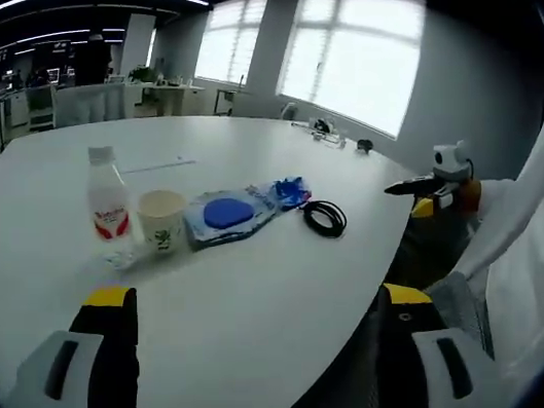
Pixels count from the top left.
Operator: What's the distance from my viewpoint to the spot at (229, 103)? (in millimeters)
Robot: approx. 3042 millimeters
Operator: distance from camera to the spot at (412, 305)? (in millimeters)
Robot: approx. 78 millimeters
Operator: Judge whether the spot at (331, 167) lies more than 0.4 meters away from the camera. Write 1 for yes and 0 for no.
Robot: 1
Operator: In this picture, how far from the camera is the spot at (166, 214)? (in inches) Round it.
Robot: approx. 10 inches
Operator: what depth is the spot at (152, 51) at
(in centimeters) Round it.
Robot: approx. 468 centimeters
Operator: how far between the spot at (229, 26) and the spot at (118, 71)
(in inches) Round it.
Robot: approx. 120 inches
